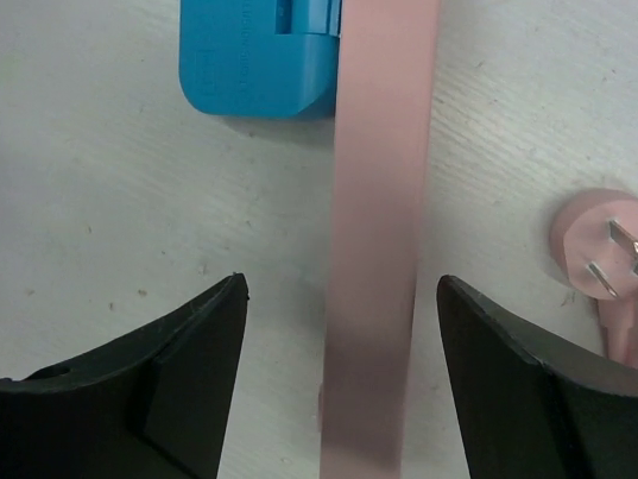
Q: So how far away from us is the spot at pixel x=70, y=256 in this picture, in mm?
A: ~200 mm
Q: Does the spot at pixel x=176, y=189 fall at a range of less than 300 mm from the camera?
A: yes
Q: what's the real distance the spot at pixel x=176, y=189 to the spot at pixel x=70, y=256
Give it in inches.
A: ~2.2 in
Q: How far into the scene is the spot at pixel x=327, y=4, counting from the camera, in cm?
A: ~13.4 cm
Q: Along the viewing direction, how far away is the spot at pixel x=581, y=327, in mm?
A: ~176 mm
